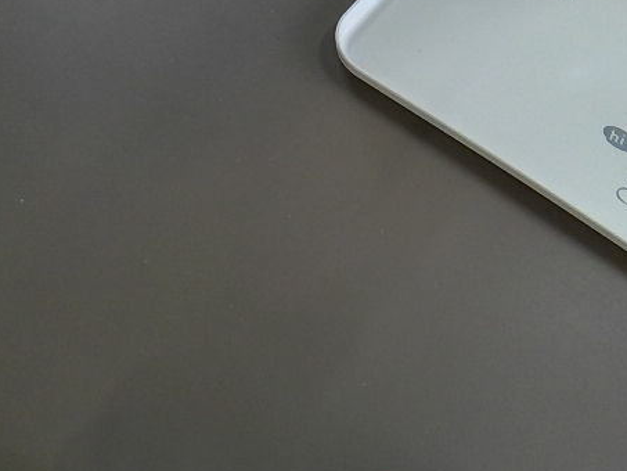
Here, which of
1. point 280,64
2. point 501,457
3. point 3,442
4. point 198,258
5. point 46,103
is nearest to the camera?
point 3,442

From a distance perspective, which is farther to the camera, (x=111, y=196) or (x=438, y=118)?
(x=438, y=118)

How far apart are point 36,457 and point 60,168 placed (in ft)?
0.56

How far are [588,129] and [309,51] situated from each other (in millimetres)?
199

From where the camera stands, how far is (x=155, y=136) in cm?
40.8

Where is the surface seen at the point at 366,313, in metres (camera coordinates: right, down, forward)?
(0.031, 0.046, 0.374)

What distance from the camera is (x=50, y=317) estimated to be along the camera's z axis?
353mm

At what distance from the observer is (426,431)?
34.9cm

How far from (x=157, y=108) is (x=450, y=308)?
0.737 ft

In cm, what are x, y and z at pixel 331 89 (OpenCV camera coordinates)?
(1.2, -9.9, 43.8)

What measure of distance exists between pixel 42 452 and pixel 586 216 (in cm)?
34.4

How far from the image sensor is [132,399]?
1.113 feet

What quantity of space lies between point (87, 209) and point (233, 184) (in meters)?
0.09

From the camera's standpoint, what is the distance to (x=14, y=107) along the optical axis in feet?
1.33

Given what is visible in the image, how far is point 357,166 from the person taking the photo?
1.360 feet

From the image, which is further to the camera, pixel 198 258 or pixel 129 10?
pixel 129 10

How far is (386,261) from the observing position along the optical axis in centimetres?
38.9

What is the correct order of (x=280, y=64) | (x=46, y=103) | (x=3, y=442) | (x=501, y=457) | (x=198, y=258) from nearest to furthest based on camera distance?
(x=3, y=442) → (x=501, y=457) → (x=198, y=258) → (x=46, y=103) → (x=280, y=64)

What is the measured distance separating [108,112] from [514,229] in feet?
0.88

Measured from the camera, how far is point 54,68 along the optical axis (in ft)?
1.38

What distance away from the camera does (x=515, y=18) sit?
0.48 metres

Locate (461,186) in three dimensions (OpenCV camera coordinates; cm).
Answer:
(9.6, -3.2, 41.7)
